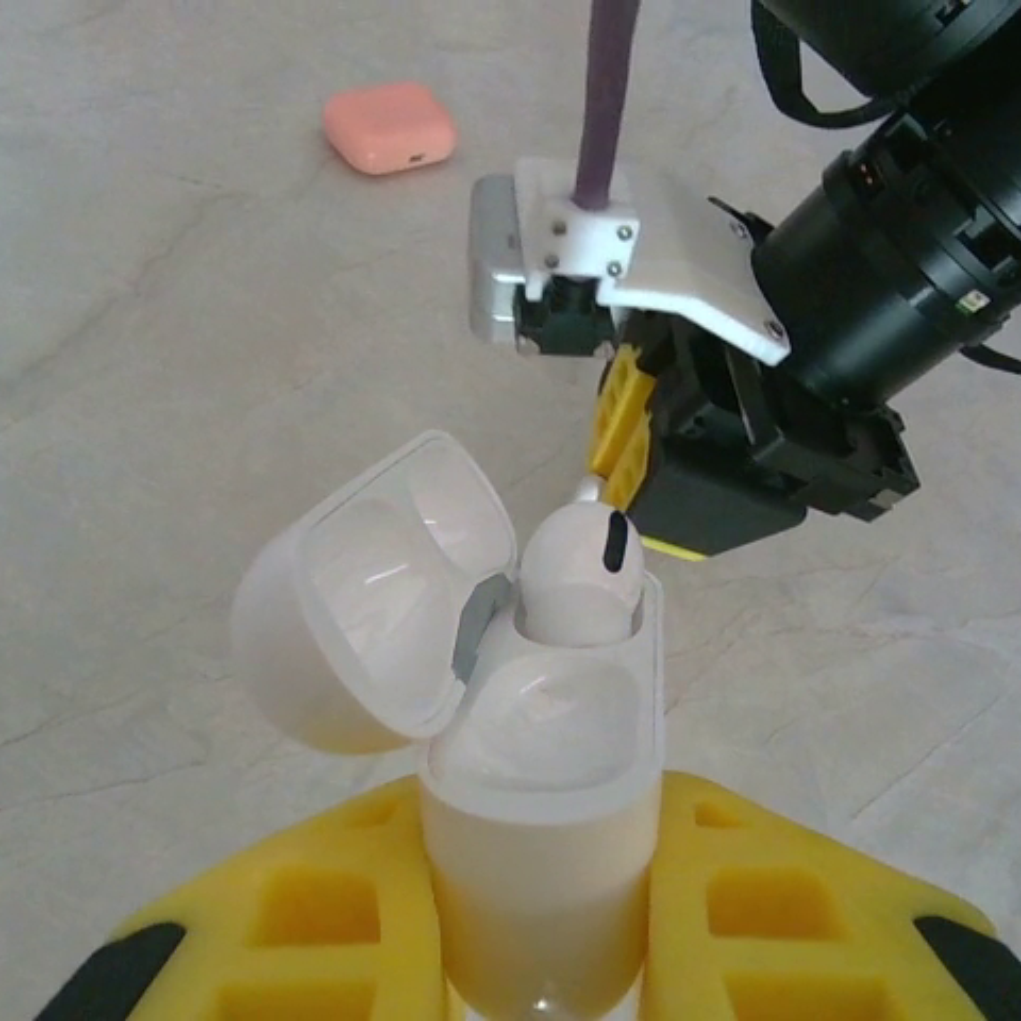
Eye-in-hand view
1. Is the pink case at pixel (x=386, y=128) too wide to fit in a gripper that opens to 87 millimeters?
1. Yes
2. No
2
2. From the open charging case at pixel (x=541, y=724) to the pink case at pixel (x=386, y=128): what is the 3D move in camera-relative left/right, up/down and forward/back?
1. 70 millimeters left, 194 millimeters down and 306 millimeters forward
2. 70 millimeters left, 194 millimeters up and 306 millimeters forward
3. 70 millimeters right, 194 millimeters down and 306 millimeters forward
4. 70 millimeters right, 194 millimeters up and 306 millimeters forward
2
